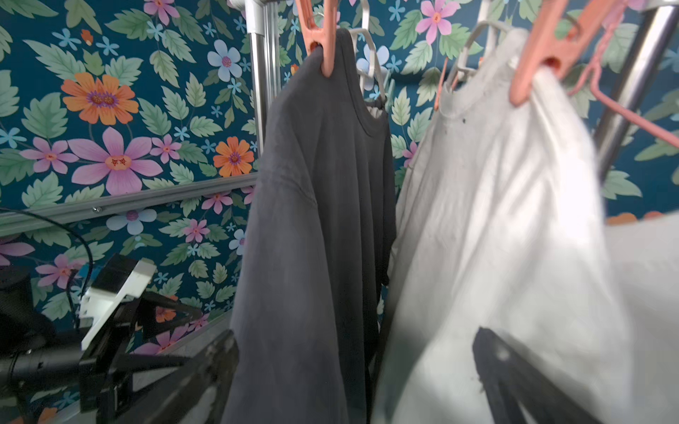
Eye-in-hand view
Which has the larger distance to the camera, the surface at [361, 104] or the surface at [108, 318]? The surface at [108, 318].
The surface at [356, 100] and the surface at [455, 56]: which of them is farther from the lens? The surface at [455, 56].
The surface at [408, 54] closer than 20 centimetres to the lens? Nope.
